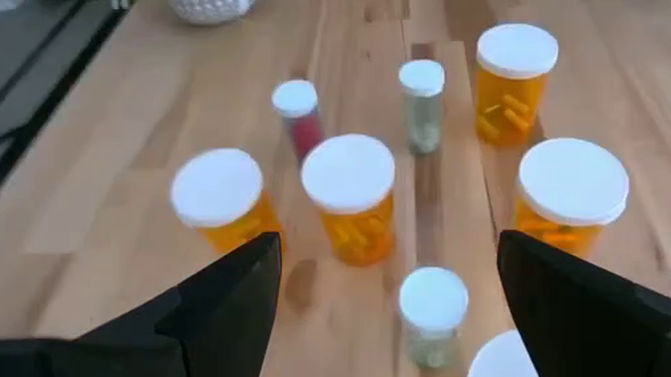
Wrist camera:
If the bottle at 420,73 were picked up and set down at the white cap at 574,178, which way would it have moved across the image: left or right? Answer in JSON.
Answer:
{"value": "right"}
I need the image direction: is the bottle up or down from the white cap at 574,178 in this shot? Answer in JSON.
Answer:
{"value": "up"}
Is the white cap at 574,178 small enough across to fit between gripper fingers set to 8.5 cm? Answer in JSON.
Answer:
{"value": true}
